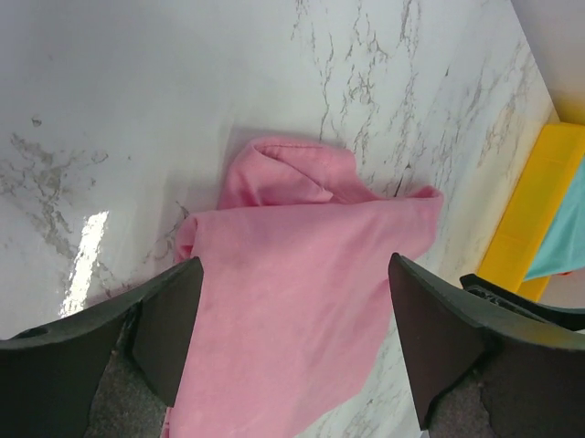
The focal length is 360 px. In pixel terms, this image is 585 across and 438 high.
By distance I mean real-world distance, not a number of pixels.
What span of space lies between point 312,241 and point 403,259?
0.276 ft

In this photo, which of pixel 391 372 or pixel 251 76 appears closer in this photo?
pixel 251 76

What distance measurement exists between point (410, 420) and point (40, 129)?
2.428 feet

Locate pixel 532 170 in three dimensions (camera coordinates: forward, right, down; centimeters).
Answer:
(52.2, 34.5, -7.4)

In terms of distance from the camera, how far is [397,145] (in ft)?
0.963

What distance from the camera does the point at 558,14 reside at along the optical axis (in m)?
0.332

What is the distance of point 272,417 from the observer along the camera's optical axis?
0.274 m

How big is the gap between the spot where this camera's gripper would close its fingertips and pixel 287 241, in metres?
0.052

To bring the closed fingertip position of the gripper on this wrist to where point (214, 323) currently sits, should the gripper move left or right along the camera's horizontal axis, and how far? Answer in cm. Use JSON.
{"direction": "left", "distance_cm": 4.3}

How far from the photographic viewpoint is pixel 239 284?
7.39 inches

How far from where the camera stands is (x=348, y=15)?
21.0 cm

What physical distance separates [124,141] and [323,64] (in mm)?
122

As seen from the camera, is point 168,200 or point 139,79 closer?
point 139,79

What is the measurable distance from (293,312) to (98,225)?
0.125 m

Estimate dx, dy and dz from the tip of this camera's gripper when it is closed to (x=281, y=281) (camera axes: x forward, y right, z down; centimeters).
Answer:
(5.8, -0.8, 1.7)

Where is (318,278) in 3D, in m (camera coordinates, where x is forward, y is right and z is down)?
(0.234, 0.014, 0.038)

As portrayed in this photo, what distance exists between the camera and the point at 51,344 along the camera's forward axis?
63 millimetres

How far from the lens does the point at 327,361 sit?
30.9 cm

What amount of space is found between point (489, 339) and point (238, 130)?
158mm

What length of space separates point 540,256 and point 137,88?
2.285 feet

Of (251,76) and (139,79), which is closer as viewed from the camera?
(139,79)

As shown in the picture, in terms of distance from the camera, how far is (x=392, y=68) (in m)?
0.254

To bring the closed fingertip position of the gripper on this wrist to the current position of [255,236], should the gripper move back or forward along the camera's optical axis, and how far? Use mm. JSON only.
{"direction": "forward", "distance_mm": 37}

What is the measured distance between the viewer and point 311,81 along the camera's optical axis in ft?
0.694

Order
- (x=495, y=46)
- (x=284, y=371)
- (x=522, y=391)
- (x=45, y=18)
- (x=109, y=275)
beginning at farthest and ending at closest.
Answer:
(x=495, y=46) > (x=284, y=371) > (x=109, y=275) > (x=45, y=18) > (x=522, y=391)

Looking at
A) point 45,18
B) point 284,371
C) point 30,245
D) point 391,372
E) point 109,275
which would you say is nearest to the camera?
point 45,18

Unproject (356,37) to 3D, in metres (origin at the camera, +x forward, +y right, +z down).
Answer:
(0.222, 0.037, -0.114)
